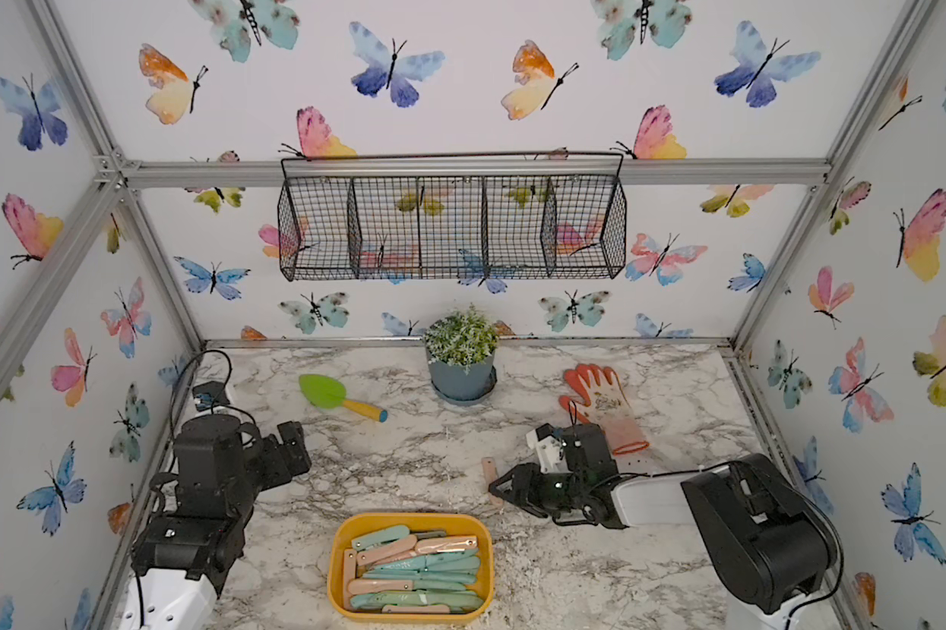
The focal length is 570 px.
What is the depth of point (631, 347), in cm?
123.8
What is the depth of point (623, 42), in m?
0.827
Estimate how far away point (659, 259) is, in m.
1.133
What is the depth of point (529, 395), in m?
1.152
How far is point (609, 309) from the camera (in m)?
1.222
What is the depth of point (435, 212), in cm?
99.1
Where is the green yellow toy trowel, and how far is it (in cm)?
(326, 391), 116.1 cm
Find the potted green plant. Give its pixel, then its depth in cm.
(461, 344), 101.0 cm
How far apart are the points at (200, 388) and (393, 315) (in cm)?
62.6
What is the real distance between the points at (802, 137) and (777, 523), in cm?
71.5
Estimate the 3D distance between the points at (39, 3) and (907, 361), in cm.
128.3
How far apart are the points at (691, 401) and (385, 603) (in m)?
0.710
